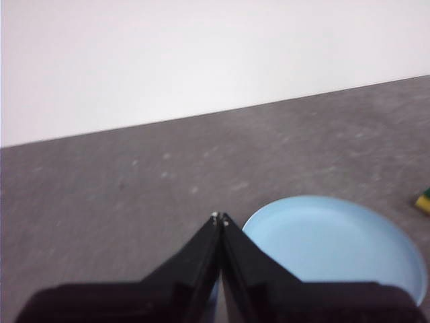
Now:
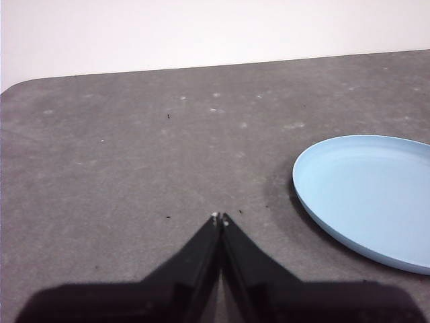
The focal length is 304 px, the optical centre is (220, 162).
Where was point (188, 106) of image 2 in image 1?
[140, 173]
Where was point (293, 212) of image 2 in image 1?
hidden
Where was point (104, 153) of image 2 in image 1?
[61, 239]
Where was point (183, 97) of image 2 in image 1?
[135, 162]
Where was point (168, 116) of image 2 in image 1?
[121, 186]
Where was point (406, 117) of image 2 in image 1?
[332, 167]
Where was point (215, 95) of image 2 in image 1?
[165, 156]
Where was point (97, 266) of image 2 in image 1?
out of view
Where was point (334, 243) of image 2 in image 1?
hidden
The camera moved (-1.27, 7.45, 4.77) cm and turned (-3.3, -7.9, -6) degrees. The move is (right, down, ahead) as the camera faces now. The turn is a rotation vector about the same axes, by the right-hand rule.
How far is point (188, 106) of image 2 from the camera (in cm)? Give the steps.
Match in image 1: (140, 173)
Lens distortion: small
With the camera's turn undone = (140, 173) rotated by (3.3, 7.9, 6) degrees = (184, 149)
Shift in y = 149 − 106 = 43 px
Pixels from centre = 149 − 162 = -13 px
Depth = (focal length × move down − pixels from centre × move ahead) / shift = (304 × 7.45 − (-13) × 4.77) / 43 = (2264.8 − (-62.01)) / 43 = 2326.81 / 43 = 54.1 cm
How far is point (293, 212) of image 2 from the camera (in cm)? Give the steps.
Match in image 1: hidden, so can't triangulate
Depth ≈ 30.6 cm
